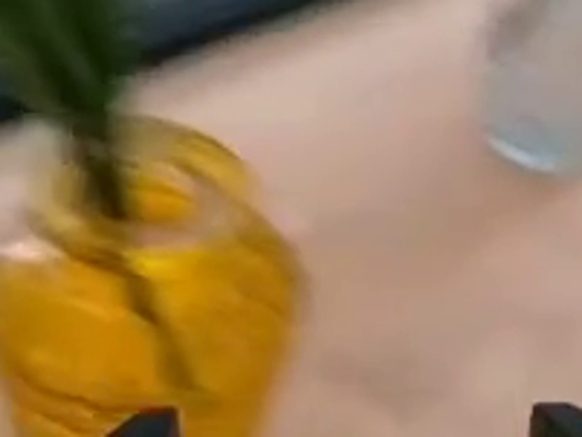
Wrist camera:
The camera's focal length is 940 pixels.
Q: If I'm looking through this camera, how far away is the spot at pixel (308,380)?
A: 28.8 centimetres.
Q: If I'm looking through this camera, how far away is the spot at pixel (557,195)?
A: 38.4 centimetres.
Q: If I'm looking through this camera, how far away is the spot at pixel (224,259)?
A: 19.2 centimetres.
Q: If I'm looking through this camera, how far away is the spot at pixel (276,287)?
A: 20.7 centimetres.
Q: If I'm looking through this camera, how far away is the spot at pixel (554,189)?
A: 38.8 centimetres.
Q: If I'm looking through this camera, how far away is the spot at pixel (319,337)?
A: 30.4 centimetres.
